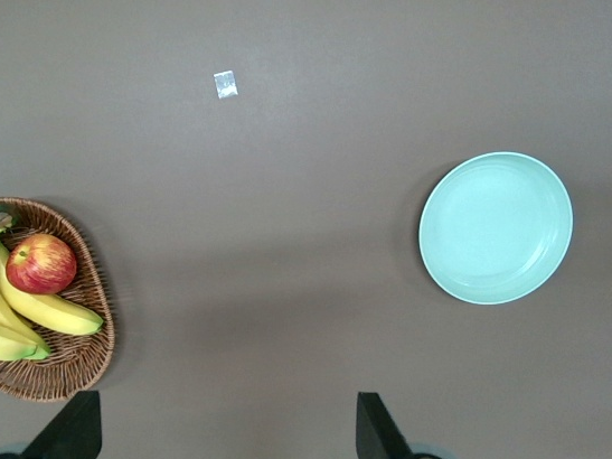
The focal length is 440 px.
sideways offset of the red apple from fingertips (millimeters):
244 left
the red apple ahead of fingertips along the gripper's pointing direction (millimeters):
344
